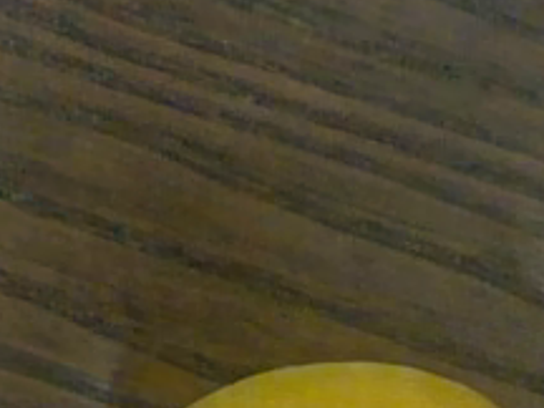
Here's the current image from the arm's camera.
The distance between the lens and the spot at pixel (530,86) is 0.100 meters.
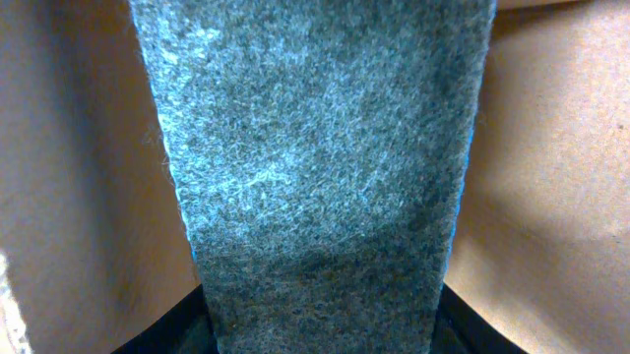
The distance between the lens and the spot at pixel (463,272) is 0.159 meters.
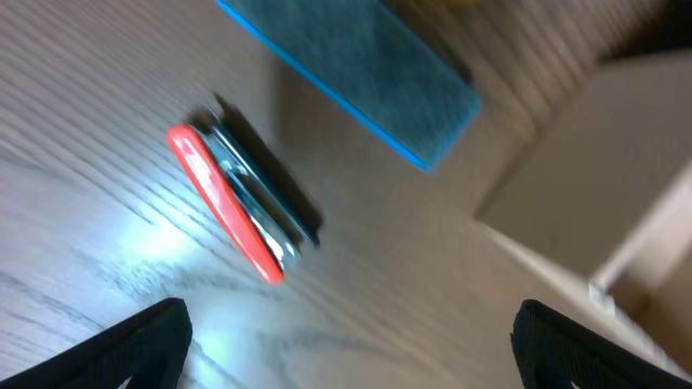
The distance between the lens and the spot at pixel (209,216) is 0.213 meters.
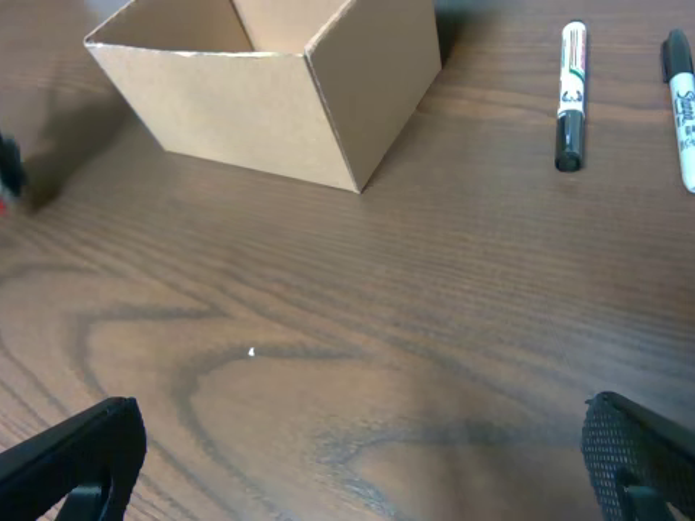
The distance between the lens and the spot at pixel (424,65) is 0.327 meters.
